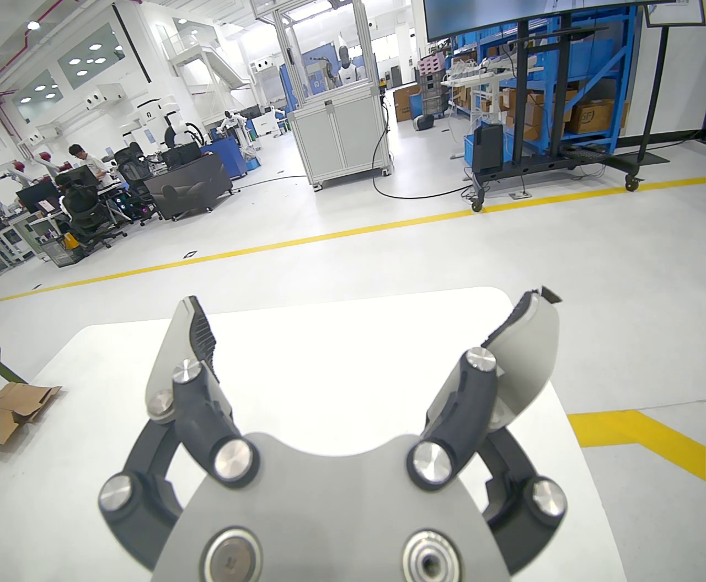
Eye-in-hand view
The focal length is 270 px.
The spot at pixel (204, 288) lies at roughly 6 feet from the camera.
Out of the spot at pixel (148, 303) and the spot at pixel (173, 432), the one further from the camera is the spot at pixel (148, 303).
The spot at pixel (443, 138) has a depth from the camera of 12 feet.
Looking through the camera, the spot at pixel (378, 437) is about 1 foot away.
